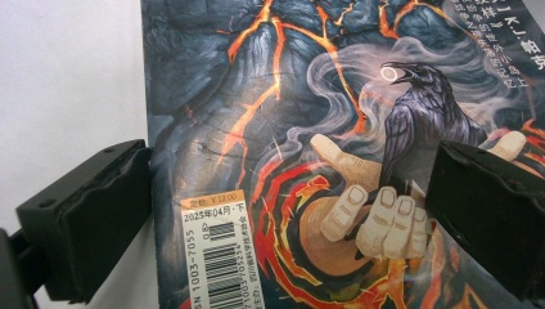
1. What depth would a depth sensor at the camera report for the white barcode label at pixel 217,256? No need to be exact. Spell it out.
three inches
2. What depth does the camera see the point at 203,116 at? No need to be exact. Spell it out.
four inches
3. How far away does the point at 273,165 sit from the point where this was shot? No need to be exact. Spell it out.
three inches
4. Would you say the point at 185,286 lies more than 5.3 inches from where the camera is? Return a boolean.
false
